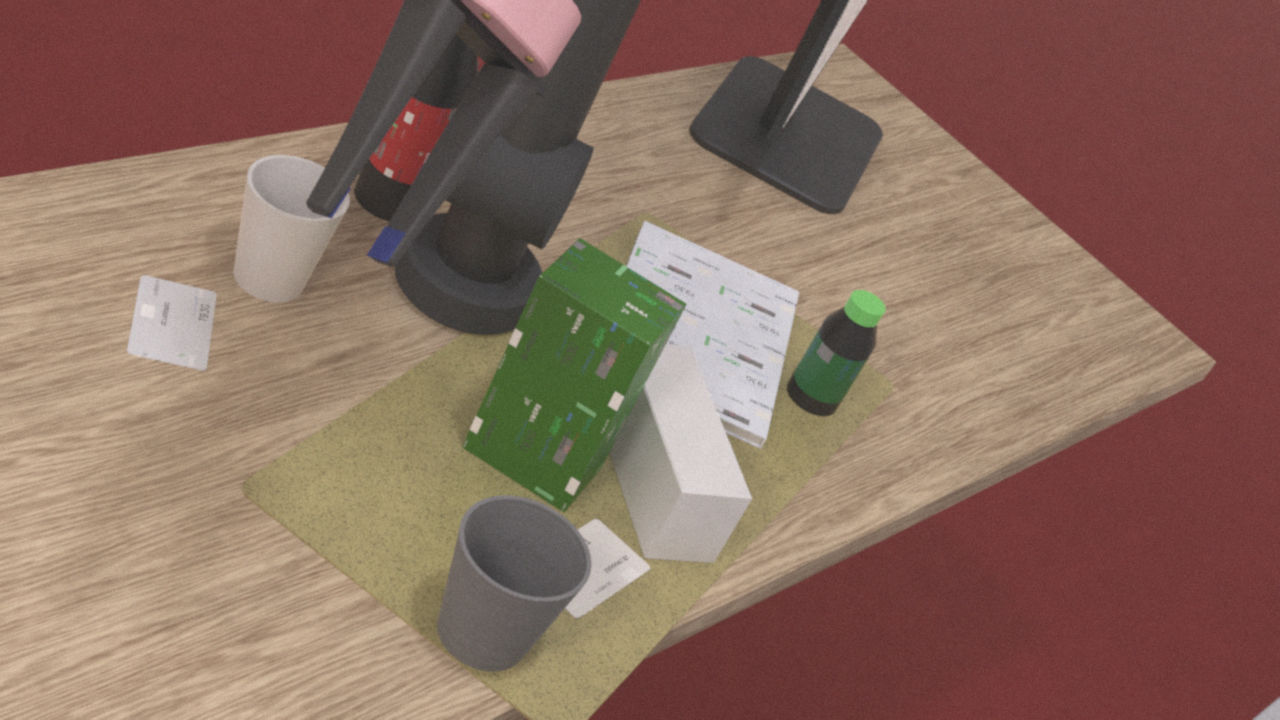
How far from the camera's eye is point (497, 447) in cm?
124.9

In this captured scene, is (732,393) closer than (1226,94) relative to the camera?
Yes

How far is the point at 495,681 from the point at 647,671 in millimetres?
1055

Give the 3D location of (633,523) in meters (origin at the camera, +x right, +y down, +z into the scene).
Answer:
(-0.005, 0.116, 1.271)

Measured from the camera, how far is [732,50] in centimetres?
347.5

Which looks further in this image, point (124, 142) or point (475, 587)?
point (124, 142)

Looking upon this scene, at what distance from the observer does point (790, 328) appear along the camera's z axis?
4.983ft

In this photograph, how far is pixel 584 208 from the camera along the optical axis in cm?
155.8

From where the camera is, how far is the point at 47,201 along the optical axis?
129.4 cm

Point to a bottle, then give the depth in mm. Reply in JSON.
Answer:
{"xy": [836, 355], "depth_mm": 1419}

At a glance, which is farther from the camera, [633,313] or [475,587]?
[633,313]

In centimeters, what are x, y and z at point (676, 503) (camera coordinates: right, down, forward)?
(2.5, 9.8, 121.6)

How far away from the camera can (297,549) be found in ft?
3.73

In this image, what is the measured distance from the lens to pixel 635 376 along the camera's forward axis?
117.9cm

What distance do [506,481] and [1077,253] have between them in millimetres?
834

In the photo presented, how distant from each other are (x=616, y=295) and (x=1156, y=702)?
1573mm

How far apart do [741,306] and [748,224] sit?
153 mm

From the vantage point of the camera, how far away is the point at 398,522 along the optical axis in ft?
3.89
